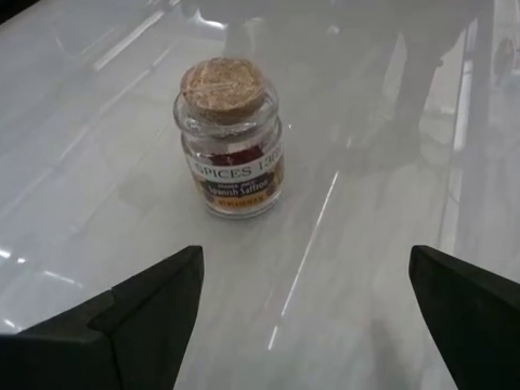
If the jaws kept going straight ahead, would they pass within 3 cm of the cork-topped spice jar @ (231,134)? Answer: Nope.
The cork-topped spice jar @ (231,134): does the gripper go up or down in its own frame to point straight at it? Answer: Shift up.
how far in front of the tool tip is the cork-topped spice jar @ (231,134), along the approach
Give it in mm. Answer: Looks like 24 mm.
